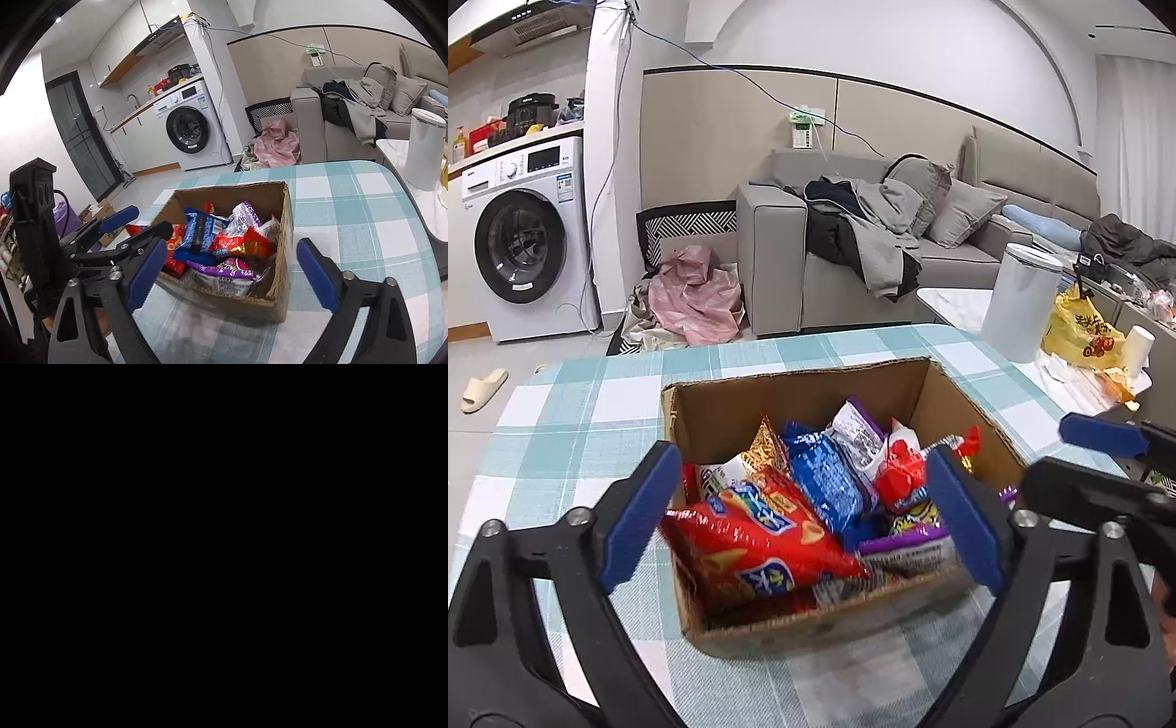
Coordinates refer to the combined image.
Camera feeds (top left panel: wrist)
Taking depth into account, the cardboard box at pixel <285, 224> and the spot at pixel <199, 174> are 171 cm apart.
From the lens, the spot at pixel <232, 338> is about 16 cm away.
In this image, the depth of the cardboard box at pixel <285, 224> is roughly 17 cm.
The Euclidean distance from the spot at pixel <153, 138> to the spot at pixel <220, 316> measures 228 cm.
